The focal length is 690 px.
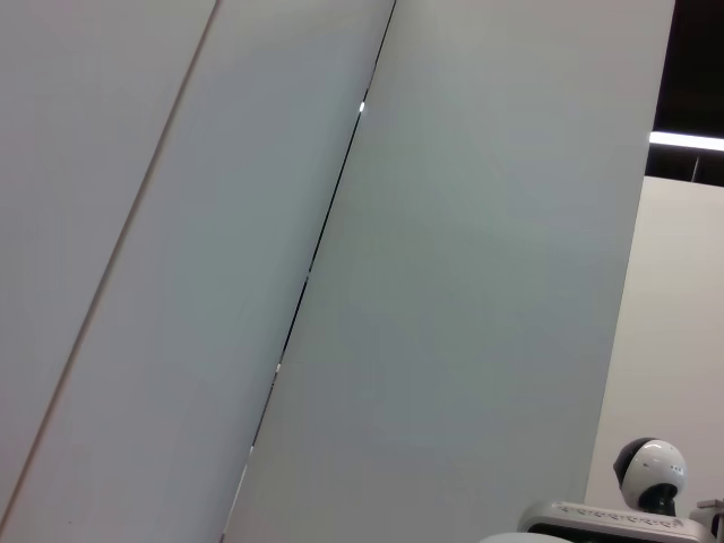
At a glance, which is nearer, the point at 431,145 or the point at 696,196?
the point at 431,145

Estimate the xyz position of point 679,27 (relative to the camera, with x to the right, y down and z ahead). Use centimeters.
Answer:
(180.3, -137.4, 386.9)

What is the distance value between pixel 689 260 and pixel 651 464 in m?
1.107

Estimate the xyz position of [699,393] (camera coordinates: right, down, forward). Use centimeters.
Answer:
(128.9, 44.6, 260.5)

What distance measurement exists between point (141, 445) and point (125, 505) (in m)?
0.056

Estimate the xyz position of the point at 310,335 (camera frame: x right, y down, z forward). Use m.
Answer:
(-0.060, 0.082, 0.921)

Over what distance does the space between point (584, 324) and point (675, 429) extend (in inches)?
80.00

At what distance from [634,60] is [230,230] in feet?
1.926

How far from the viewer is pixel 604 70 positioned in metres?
0.920

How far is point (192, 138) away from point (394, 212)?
0.385 meters

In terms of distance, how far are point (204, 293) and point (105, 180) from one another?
19.2 centimetres

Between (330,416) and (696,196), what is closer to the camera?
(330,416)

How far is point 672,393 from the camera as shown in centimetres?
262.7

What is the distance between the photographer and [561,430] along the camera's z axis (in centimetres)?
80.8

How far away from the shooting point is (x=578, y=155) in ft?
2.933

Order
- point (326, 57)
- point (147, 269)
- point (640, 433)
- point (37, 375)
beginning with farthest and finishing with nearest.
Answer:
point (640, 433)
point (326, 57)
point (147, 269)
point (37, 375)

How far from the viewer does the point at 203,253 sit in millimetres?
665

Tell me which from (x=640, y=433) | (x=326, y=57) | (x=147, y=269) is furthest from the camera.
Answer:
(x=640, y=433)

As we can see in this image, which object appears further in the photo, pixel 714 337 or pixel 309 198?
pixel 714 337

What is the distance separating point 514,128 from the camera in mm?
928

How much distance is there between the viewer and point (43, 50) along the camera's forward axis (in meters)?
0.438

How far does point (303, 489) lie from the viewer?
86.5cm

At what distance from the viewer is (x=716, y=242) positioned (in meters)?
2.808
